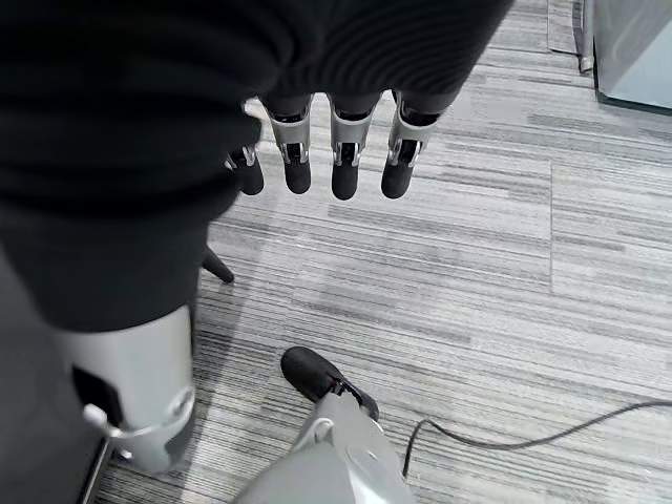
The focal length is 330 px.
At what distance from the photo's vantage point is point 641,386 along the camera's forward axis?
50.7 cm

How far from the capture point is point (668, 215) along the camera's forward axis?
600mm

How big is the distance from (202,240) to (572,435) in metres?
0.637

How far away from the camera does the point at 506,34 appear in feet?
2.589

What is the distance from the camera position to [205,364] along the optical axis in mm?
579

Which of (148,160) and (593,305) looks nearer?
(148,160)

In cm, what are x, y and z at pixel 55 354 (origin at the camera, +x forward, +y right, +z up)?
(24.9, -19.7, -6.4)

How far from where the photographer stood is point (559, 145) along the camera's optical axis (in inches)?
26.40

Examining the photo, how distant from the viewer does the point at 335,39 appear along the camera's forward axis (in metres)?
0.068

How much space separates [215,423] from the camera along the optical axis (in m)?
0.543

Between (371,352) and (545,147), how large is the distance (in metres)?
0.545

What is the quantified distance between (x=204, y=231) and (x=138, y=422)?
0.050 metres

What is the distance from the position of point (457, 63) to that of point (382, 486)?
209 millimetres

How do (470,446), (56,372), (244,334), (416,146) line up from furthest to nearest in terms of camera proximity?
(244,334), (470,446), (56,372), (416,146)

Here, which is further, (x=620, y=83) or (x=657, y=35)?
(x=620, y=83)

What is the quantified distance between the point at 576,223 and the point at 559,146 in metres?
0.173

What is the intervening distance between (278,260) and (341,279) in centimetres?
12.7

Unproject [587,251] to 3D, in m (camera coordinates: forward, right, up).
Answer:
(0.590, 0.475, 0.030)

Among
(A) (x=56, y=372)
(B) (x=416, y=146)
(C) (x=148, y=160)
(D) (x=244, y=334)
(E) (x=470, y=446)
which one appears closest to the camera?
(C) (x=148, y=160)

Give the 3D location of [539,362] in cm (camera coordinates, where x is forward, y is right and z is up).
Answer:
(53.2, 35.1, -15.0)

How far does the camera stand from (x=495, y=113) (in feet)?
2.339

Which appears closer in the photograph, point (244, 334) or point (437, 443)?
point (437, 443)

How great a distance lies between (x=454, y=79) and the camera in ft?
0.282
